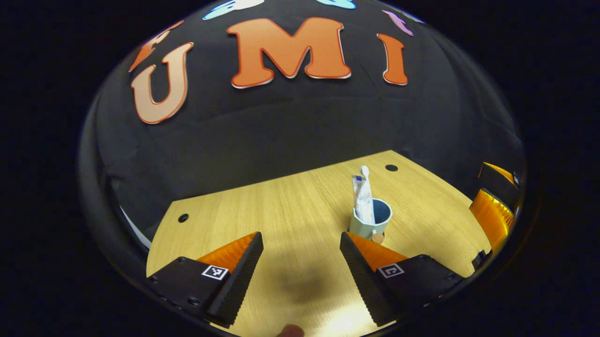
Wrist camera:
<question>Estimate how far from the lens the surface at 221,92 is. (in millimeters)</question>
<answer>285 millimeters or so.</answer>
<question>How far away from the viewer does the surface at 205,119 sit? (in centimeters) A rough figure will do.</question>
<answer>The camera is 31 centimeters from the surface at 205,119.</answer>
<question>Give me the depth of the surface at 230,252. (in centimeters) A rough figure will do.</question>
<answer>About 9 centimeters from the camera.</answer>
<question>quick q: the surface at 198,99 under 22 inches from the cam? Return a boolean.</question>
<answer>True</answer>
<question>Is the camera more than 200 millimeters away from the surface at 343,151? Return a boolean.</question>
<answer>True</answer>
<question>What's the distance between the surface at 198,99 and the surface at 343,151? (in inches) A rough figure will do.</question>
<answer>Estimated: 18 inches.</answer>
